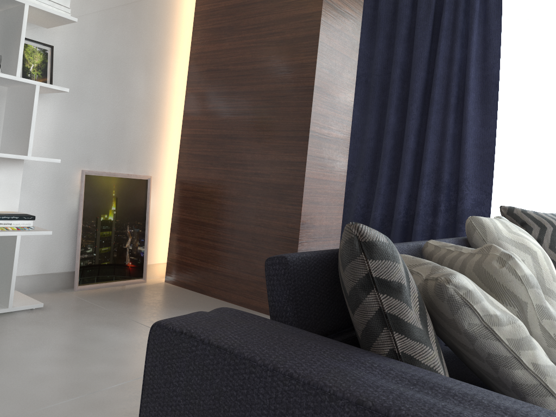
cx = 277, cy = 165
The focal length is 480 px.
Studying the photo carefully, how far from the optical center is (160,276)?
10.9 ft

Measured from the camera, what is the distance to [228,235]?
291cm

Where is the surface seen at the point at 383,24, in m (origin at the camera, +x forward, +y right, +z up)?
(4.19, 0.92, 1.24)

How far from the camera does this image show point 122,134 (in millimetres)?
3027

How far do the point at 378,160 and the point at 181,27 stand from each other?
1.98m

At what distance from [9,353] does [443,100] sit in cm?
334

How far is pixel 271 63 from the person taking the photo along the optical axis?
9.27ft

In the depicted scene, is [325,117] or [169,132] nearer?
[325,117]

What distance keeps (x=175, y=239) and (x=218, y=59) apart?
122cm

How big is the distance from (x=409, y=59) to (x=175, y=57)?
199 cm

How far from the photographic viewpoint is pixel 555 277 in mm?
1696

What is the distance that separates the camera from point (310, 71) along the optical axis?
2648 millimetres

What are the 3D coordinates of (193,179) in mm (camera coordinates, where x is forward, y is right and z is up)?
(3138, -556, -94)

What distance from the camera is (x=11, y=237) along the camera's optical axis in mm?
2285

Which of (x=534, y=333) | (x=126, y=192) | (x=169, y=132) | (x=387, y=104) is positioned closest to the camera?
(x=534, y=333)

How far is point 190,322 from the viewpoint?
0.78 m

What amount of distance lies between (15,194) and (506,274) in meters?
2.37

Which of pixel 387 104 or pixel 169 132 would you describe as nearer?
pixel 169 132

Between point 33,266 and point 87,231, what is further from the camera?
point 87,231

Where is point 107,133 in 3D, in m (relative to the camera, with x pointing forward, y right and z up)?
(2.94, -1.05, 0.20)

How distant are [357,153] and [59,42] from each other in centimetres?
257

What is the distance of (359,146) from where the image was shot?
4263 millimetres

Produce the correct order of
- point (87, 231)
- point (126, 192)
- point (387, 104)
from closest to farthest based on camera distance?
point (87, 231) < point (126, 192) < point (387, 104)
